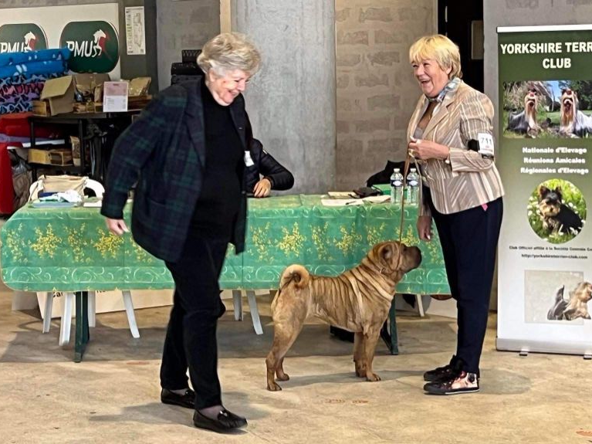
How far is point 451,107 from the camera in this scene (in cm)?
501

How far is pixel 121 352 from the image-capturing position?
613cm

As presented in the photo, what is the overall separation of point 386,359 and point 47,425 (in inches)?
70.7

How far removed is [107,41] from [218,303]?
25.5 feet

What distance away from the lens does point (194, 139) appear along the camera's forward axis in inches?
174

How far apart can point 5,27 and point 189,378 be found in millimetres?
8577

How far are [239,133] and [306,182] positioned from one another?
79.1 inches

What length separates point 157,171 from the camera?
4.45 m

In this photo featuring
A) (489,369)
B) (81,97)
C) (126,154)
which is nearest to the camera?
(126,154)

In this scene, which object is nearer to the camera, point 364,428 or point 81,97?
point 364,428

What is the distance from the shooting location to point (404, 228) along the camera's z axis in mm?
5727

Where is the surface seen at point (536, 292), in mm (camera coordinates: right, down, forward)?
(1214, 355, 5871)

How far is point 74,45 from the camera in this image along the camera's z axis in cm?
1217

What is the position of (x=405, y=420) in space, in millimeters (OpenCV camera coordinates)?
(449, 813, 4768)

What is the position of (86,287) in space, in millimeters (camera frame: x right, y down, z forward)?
(-1040, 326, 5828)

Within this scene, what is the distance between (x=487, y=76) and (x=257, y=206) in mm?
1836

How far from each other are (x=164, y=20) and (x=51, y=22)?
1.73 m

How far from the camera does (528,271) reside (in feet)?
19.3

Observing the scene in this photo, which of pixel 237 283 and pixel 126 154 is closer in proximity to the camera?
pixel 126 154

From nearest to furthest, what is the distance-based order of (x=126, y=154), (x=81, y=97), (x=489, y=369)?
(x=126, y=154) < (x=489, y=369) < (x=81, y=97)

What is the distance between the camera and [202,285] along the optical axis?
447 centimetres

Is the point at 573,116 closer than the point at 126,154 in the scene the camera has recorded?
No

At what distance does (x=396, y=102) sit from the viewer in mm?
9506
